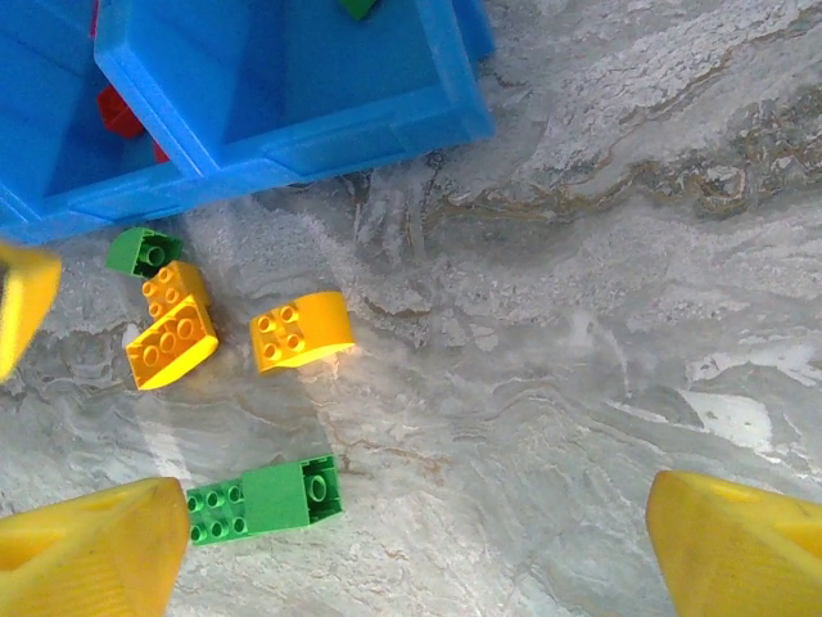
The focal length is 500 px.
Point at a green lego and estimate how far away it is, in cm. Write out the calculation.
Pixel: (141, 251)
Edge pixels: (136, 276), (151, 230)
Apparent size = sqrt((151 - 136)^2 + (276 - 230)^2) = 48 px
True size: about 3.1 cm
Depth = focal length * true size / apparent size = 500 * 3.1 / 48 = 32.3 cm
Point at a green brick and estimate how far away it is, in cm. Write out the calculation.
Pixel: (215, 504)
Edge pixels: (211, 485), (222, 542)
Apparent size = sqrt((222 - 211)^2 + (542 - 485)^2) = 58 px
True size: about 3.1 cm
Depth = focal length * true size / apparent size = 500 * 3.1 / 58 = 26.7 cm
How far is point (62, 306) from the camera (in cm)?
38.9
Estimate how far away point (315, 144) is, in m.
0.246
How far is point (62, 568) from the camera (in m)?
0.063
